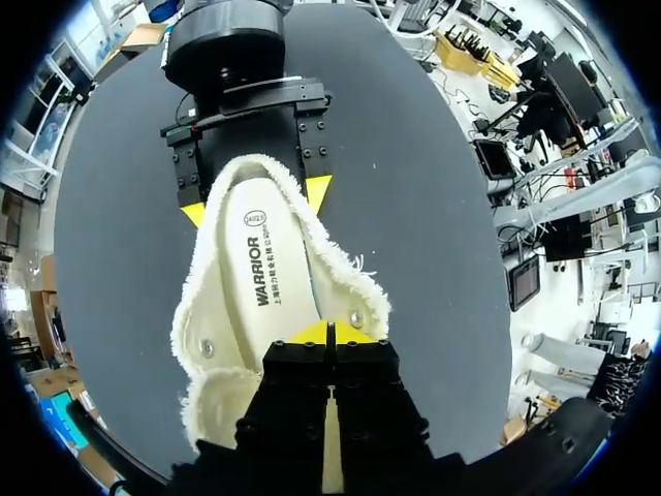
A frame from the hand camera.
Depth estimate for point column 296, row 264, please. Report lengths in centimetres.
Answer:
It's roughly 15.5 cm from the lens.
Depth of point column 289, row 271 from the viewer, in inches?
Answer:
That's 6.1 in.
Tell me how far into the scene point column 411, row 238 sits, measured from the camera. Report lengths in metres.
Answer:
Approximately 0.194 m.
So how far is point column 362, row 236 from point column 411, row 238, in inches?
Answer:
Straight line: 1.9 in.
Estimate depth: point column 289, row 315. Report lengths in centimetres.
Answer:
Roughly 14.9 cm.
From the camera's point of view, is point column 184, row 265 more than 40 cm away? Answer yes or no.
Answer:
No
